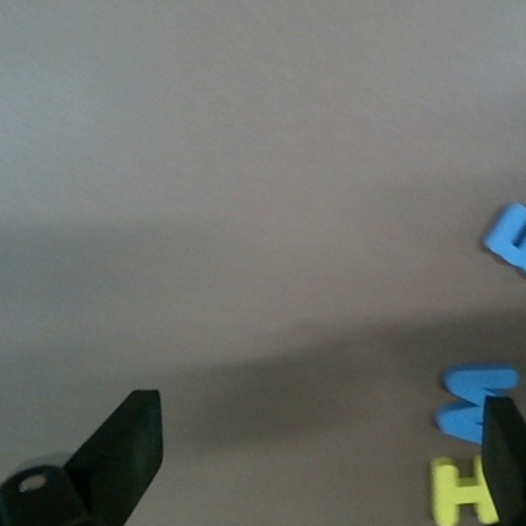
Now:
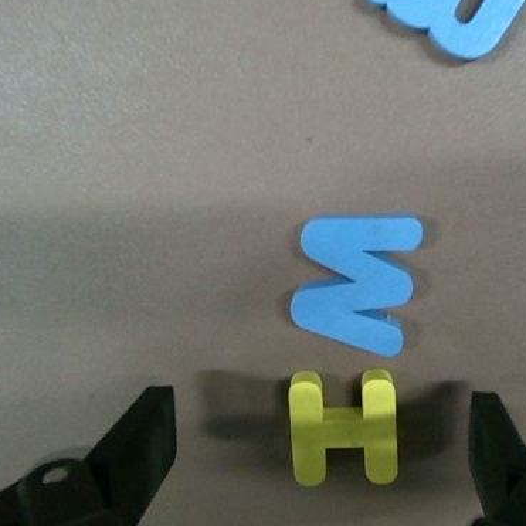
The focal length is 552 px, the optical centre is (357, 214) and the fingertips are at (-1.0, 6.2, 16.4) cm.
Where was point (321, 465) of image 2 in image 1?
[453, 514]
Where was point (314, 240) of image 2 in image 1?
[454, 382]
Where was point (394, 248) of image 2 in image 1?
[501, 387]
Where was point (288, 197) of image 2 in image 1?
[438, 355]
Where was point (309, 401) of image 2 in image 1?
[447, 475]
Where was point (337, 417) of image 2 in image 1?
[464, 484]
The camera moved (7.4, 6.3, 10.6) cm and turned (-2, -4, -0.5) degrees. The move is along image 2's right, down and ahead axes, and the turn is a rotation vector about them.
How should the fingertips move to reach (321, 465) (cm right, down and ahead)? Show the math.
Same point in image 1: (453, 514)
Lens distortion: small
With the camera's turn undone = (453, 514) rotated by (2, 4, 0.5) degrees = (489, 495)
Shift in x = 489 − 321 = 168 px
Pixels from centre = 489 − 357 = 132 px
Depth = (focal length × move right − pixels from centre × move ahead) ÷ shift = (552 × 7.4 − 132 × 10.6) ÷ 168 = (4084.8 − 1399.2) ÷ 168 = 2685.6 ÷ 168 = 16.0 cm
Right of the camera = (x − centre x) × depth ÷ focal length = (321 − 357) × 16.0 ÷ 552 = -1.0 cm
Down from the camera = (y − centre y) × depth ÷ focal length = (465 − 214) × 16.0 ÷ 552 = 7.3 cm
From the fingertips = (right, down, depth) − fingertips = (-1.0, 7.3, 16.0) − (-1.0, 6.2, 16.4) = (0.0, 1.1, -0.4) cm
Would closing now pinch that exact spot? maybe
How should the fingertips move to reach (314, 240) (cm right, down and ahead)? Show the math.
Same point in image 1: (454, 382)
Lens distortion: small
With the camera's turn undone = (454, 382) rotated by (2, 4, 0.5) degrees = (492, 364)
Shift in x = 492 − 314 = 178 px
Pixels from centre = 492 − 357 = 135 px
Depth = (focal length × move right − pixels from centre × move ahead) ÷ shift = (552 × 7.4 − 135 × 10.6) ÷ 178 = (4084.8 − 1431) ÷ 178 = 2653.8 ÷ 178 = 14.9 cm
Right of the camera = (x − centre x) × depth ÷ focal length = (314 − 357) × 14.9 ÷ 552 = -1.2 cm
Down from the camera = (y − centre y) × depth ÷ focal length = (240 − 214) × 14.9 ÷ 552 = 0.7 cm
From the fingertips = (right, down, depth) − fingertips = (-1.2, 0.7, 14.9) − (-1.0, 6.2, 16.4) = (-0.2, -5.5, -1.5) cm
Would closing now pinch that exact spot? no
